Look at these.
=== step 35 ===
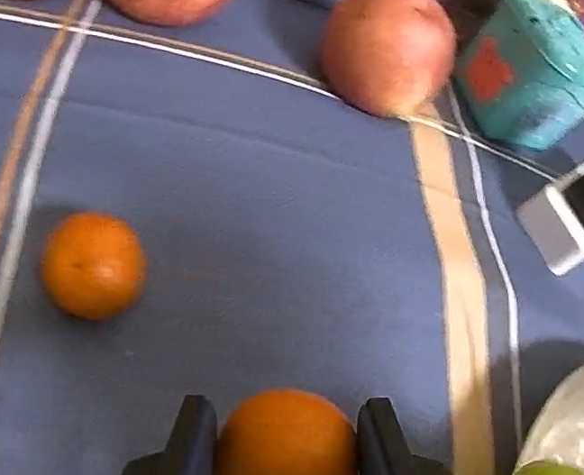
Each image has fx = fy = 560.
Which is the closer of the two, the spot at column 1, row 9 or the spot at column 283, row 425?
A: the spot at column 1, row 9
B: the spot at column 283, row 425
B
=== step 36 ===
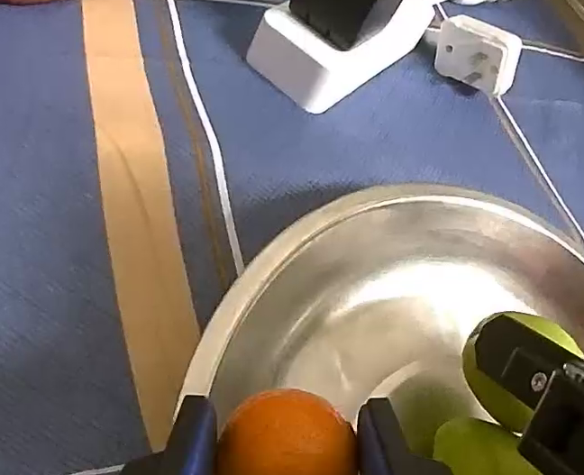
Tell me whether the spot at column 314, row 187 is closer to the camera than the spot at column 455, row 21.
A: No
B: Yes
B
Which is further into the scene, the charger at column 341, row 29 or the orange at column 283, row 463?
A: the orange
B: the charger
B
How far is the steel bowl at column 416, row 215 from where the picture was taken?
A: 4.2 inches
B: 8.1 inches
B
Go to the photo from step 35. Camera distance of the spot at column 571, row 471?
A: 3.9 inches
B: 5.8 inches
B
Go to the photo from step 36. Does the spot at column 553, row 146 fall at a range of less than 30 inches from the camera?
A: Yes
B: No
A
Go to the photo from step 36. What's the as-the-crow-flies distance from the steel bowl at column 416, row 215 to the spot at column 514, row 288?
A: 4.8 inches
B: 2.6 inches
B
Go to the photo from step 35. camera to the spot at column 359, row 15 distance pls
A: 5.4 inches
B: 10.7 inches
B
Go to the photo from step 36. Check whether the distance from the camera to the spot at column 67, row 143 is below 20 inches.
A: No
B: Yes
B
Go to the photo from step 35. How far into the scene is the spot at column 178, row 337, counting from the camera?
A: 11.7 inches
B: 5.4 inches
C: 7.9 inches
C
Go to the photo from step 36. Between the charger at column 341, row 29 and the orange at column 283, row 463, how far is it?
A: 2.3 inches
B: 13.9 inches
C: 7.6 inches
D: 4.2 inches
C
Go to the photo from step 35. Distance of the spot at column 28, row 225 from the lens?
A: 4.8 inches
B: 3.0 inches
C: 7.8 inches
C
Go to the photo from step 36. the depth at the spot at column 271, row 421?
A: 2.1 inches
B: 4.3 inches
B
